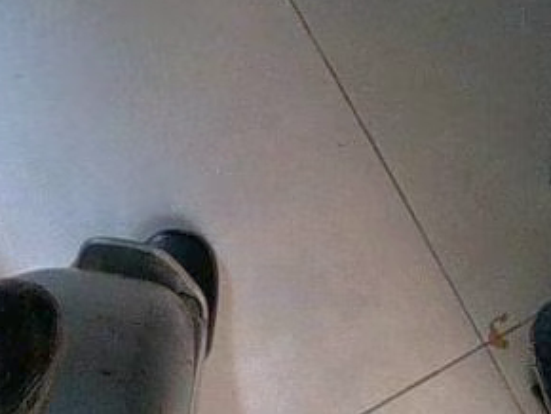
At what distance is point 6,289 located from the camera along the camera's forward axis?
0.092 m

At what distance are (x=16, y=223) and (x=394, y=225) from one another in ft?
0.934

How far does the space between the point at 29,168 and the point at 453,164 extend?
0.316 meters

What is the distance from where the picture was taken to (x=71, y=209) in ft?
1.870

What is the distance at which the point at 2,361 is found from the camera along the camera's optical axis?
8.0 cm

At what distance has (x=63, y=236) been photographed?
0.571 m

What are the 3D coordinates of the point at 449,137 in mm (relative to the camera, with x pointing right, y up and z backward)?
(128, 51, -583)

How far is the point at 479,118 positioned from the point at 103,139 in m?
0.279

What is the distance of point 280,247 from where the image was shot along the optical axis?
22.85 inches

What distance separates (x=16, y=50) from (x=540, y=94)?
38.7 cm

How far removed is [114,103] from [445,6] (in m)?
0.251

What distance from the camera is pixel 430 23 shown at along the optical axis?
22.56 inches

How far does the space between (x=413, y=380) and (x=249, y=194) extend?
19.3cm

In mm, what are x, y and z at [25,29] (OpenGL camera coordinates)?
(-182, 129, -557)

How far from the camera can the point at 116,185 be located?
56.9cm

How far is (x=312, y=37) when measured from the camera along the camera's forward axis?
56.9cm

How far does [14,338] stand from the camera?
84 mm

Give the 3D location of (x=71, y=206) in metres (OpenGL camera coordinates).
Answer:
(-0.153, 0.000, -0.570)
